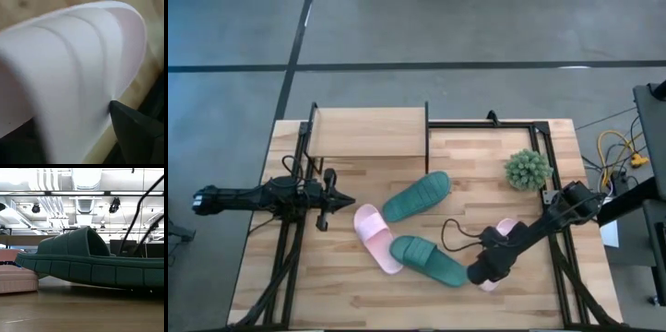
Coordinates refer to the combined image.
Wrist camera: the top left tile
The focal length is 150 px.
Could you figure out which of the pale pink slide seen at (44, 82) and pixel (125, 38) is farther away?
pixel (125, 38)

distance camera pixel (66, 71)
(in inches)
roughly 3.2 in

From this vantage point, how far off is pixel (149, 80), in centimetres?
roughly 21.8 cm

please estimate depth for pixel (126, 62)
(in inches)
roughly 5.6 in

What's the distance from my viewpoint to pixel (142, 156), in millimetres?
roughly 68 mm

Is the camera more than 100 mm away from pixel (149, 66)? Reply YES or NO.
YES

